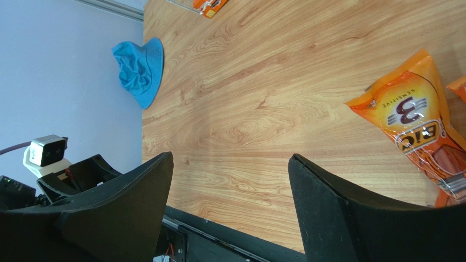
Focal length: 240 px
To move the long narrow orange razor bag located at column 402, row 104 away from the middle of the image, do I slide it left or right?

right

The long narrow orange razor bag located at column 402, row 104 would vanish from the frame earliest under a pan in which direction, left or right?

left

